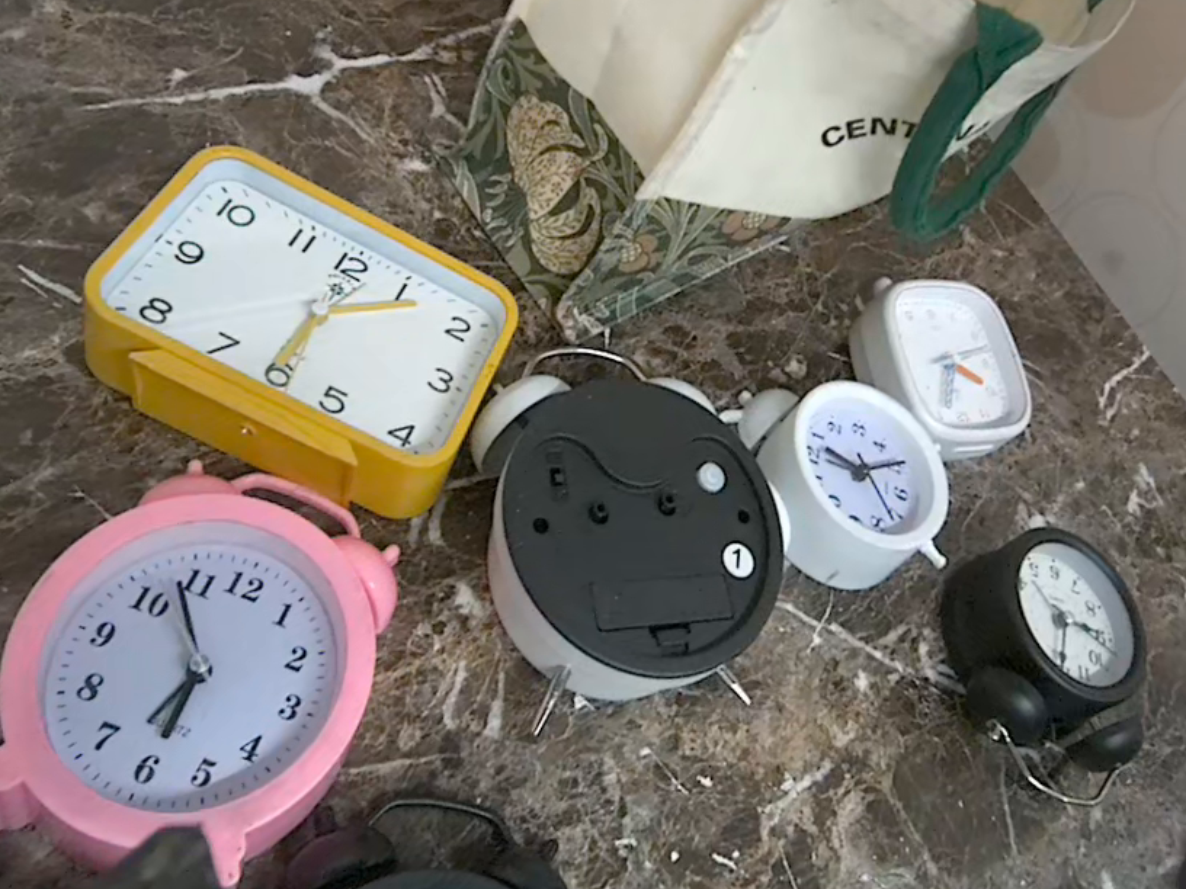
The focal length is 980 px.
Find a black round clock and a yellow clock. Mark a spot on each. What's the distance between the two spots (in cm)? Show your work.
Black round clock: at (1047, 632), depth ~ 44.8 cm
Yellow clock: at (291, 329), depth ~ 38.8 cm
Gap across the image ~ 34.7 cm
Depth gap = 44.8 - 38.8 = 6.0 cm
Straight-line distance = sqrt(gap across the image**2 + depth gap**2) = sqrt(34.7**2 + 6.0**2) = 35.2 cm
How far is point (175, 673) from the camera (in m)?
0.31
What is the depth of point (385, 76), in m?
0.53
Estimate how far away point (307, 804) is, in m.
0.30
